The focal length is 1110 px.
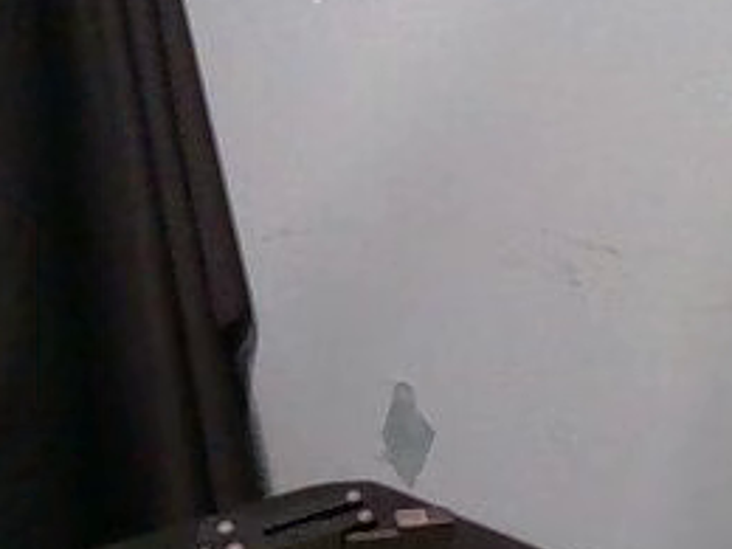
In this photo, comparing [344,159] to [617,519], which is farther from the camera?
[344,159]

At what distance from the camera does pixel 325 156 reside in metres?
0.778

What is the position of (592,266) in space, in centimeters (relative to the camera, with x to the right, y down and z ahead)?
(11.8, -0.4, 57.2)

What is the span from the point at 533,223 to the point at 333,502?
0.994 ft

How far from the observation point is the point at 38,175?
88.7 cm

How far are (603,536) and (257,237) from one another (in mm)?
402

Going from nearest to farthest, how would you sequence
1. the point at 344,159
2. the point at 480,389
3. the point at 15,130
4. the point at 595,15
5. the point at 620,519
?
the point at 595,15 < the point at 620,519 < the point at 480,389 < the point at 344,159 < the point at 15,130

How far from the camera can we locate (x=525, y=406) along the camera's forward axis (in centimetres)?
64.0

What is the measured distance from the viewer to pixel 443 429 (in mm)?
717

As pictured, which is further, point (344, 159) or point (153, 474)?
point (153, 474)

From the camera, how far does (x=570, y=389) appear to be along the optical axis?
602 millimetres

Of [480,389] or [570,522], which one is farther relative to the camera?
[480,389]

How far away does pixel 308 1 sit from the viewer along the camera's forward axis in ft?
2.487

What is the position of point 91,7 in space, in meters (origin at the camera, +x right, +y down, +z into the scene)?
(-0.201, -0.196, 0.863)

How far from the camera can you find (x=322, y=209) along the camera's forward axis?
79.5 cm

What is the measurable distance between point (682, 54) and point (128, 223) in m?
0.497

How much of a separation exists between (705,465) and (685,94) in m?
0.178

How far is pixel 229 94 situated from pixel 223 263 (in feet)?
0.431

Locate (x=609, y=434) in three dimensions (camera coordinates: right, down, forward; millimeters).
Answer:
(130, 86, 580)

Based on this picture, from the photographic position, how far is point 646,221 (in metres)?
0.535

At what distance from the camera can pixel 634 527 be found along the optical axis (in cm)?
57.2

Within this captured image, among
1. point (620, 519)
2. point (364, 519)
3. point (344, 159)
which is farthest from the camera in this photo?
point (344, 159)

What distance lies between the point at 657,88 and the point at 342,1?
27.2 cm
